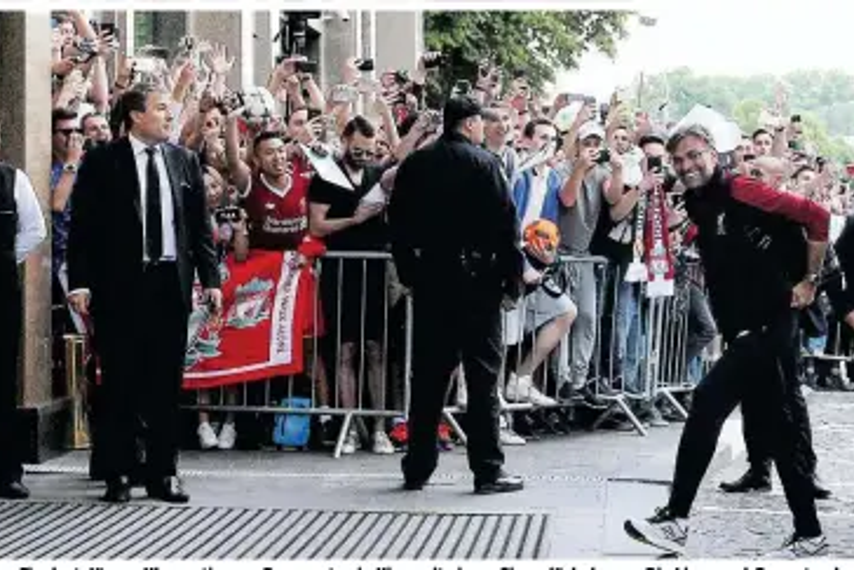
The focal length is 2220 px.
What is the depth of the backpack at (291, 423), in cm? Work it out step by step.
Edges: (291, 395), (291, 448)
Physical size ≈ 31.1 cm
Size in the image = 448 - 395 = 53 px
Distance = focal length × physical size / size in the image = 2220 × 31.1 / 53 = 1302.7 cm
